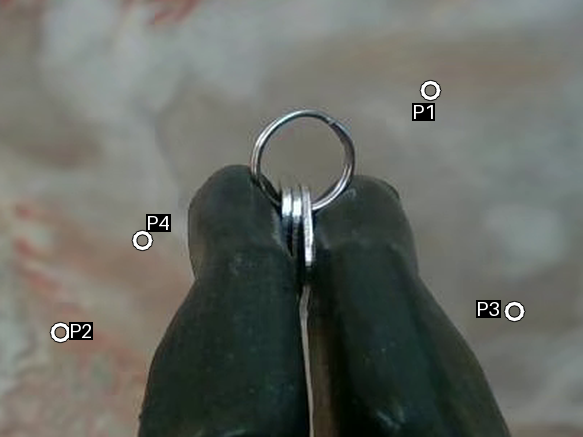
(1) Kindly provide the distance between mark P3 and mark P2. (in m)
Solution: 0.225 meters
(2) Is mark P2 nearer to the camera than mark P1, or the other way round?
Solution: mark P1
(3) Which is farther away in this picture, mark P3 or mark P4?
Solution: mark P4
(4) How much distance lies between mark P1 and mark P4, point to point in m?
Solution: 0.138 meters
